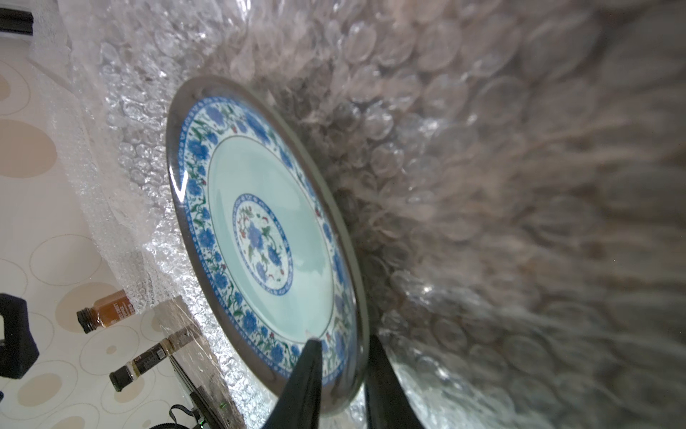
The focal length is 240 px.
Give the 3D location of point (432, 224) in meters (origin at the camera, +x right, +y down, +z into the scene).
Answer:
(0.026, 0.003, 0.068)

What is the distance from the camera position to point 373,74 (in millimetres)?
65

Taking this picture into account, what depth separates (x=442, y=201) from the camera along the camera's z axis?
6.4 cm

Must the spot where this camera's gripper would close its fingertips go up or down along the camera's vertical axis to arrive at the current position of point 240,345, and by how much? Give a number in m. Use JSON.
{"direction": "down", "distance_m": 0.030}

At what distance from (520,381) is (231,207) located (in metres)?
0.140

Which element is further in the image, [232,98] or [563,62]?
[232,98]

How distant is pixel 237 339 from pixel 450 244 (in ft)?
0.499

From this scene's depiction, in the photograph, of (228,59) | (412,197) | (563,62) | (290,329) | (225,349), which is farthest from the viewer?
(225,349)

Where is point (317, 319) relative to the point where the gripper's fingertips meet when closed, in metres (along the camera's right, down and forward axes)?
(-0.012, -0.004, 0.017)

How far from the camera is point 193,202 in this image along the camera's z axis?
0.155m

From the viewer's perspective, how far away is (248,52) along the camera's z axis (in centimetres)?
9.3

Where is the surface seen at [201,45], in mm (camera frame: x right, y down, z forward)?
(-65, -72, 111)

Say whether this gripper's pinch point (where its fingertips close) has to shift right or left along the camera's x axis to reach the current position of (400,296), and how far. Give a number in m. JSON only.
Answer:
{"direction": "right", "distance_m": 0.020}

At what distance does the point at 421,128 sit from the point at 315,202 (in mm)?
43

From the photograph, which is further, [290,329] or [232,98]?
[290,329]

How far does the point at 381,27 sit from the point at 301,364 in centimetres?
9.3

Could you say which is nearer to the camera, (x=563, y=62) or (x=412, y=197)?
(x=563, y=62)

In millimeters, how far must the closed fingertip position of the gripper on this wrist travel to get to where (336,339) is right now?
7

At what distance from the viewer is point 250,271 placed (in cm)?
14.5

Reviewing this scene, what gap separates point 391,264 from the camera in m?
0.081

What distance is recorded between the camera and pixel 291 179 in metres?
0.094

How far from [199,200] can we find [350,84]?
5.03 inches

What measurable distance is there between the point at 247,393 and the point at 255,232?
0.166 meters

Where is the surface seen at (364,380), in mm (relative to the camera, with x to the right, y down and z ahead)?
(8, 54, 82)

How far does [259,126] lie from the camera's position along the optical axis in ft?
0.294

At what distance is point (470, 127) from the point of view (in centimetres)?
5.5

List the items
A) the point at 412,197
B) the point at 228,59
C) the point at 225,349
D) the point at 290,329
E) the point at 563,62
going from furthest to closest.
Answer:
1. the point at 225,349
2. the point at 290,329
3. the point at 228,59
4. the point at 412,197
5. the point at 563,62
